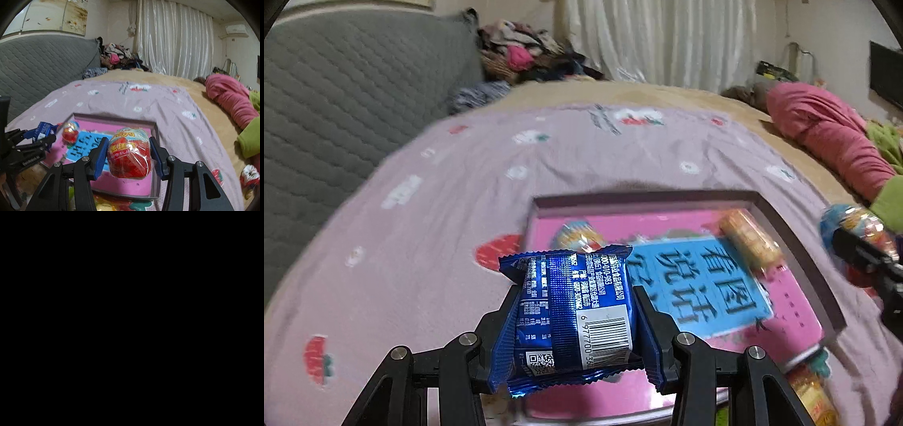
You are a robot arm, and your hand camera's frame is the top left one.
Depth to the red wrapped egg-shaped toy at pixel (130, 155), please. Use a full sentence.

Measured from the camera, the red wrapped egg-shaped toy at pixel (130, 155) is 8.4 centimetres away.

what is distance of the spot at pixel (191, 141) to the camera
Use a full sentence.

The camera sees the spot at pixel (191, 141) at a depth of 25.8 centimetres.

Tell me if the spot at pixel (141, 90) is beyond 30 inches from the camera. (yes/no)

No

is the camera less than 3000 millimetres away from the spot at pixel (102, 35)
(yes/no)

Yes

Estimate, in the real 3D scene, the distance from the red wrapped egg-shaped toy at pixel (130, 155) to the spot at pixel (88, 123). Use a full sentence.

The 3D distance between the red wrapped egg-shaped toy at pixel (130, 155) and the spot at pixel (88, 123) comes to 28.7 centimetres.

